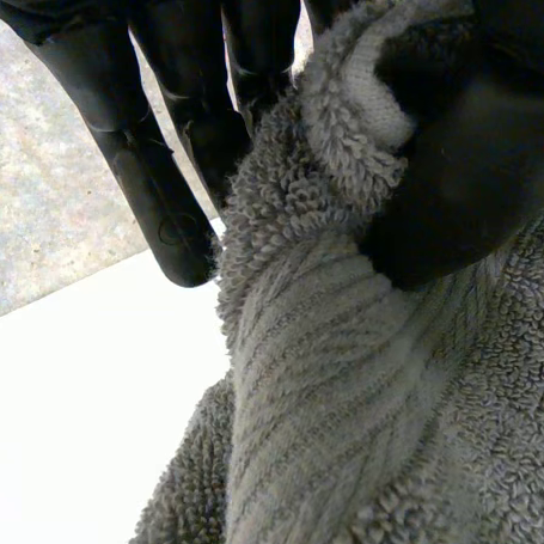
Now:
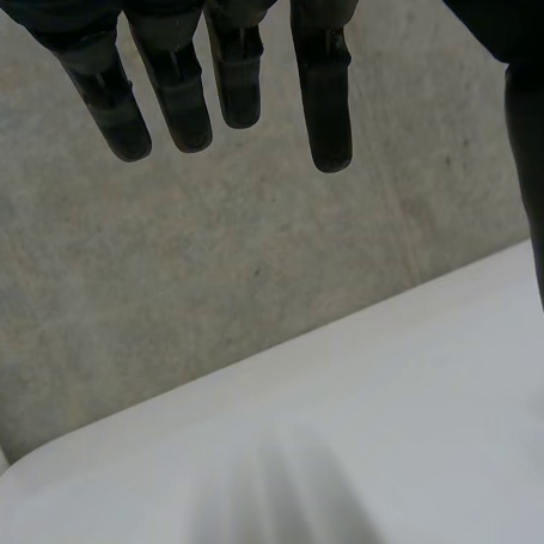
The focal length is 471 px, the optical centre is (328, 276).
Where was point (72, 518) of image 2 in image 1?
out of view
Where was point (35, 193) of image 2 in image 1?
out of view
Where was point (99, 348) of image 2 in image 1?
out of view
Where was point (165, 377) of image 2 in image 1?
out of view
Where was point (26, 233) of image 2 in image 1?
out of view
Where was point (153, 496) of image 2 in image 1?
out of view
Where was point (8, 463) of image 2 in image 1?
out of view
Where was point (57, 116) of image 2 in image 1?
out of view
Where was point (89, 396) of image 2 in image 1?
out of view
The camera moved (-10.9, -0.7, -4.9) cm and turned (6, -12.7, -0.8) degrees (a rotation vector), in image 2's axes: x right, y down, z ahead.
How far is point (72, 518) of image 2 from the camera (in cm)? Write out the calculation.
In image 1: out of view, so can't triangulate
Estimated depth ≈ 39.6 cm
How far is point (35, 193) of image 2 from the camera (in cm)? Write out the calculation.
In image 1: out of view, so can't triangulate
Estimated depth ≈ 53.1 cm
